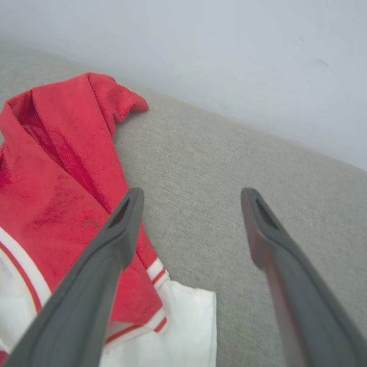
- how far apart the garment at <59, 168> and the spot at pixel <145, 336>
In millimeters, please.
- 167 mm
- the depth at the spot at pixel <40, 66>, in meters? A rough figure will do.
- 0.44 m
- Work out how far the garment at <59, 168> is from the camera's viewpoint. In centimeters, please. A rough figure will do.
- 24 cm
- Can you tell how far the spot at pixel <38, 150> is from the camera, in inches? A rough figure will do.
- 10 in
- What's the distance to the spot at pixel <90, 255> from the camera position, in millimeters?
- 77 mm
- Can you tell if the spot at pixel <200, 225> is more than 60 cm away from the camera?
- no
